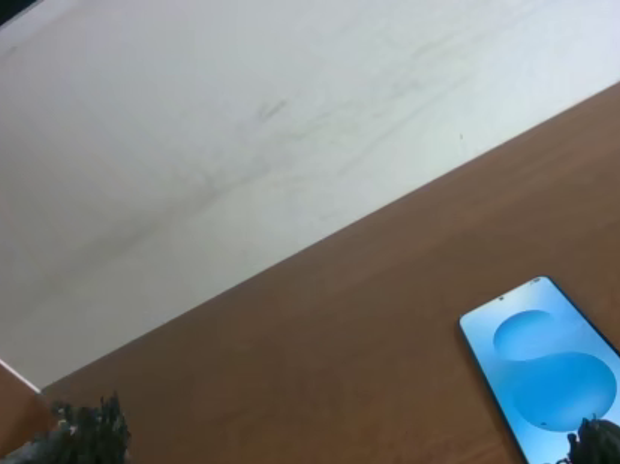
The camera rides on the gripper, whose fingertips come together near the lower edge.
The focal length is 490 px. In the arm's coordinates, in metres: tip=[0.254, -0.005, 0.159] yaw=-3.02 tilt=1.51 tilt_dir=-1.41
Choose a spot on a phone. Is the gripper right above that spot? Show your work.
Phone: at (562, 380)
Going straight down, the gripper lands: below the picture
Error right in the picture ≈ 0.046 m
Error up in the picture ≈ 0.145 m
Picture right, in the arm's axes = (cos(yaw), sin(yaw)) = (cos(-3.02), sin(-3.02)) = (-0.993, -0.121)
Picture up, in the arm's axes = (-sin(yaw), cos(yaw)) = (0.121, -0.993)
Move = error right × picture right + error up × picture up = 0.046 × (-0.993, -0.121) + 0.145 × (0.121, -0.993) = (-0.028, -0.150) m
New position = tip + move = (0.254, -0.005) + (-0.028, -0.150) = (0.226, -0.155) m
Length of the move = √((-0.028)² + (-0.150)²) = 0.153 m
Lined up (within 0.02 m)? 0.153 ≥ 0.02, so no
